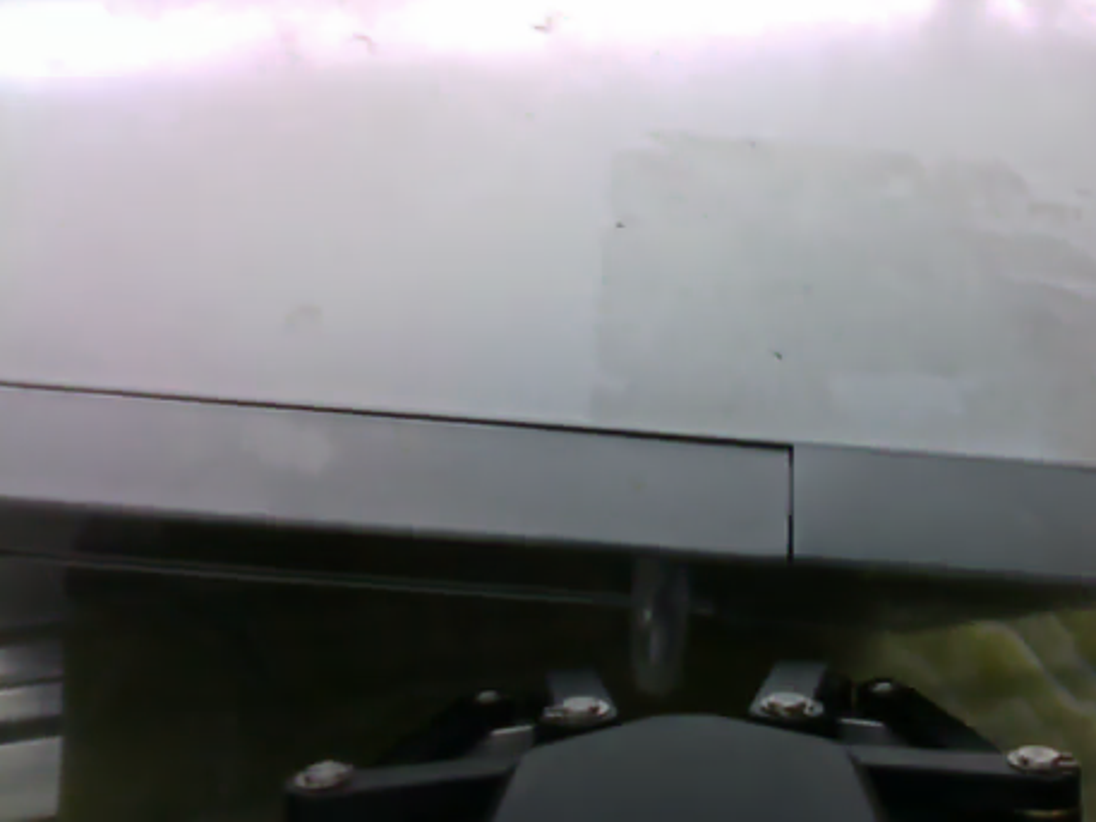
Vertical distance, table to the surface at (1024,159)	26.9 cm
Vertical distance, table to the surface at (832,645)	0.0 cm
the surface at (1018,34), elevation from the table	26.9 cm
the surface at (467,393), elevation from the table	26.8 cm
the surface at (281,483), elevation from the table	26.7 cm
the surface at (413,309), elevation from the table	26.9 cm
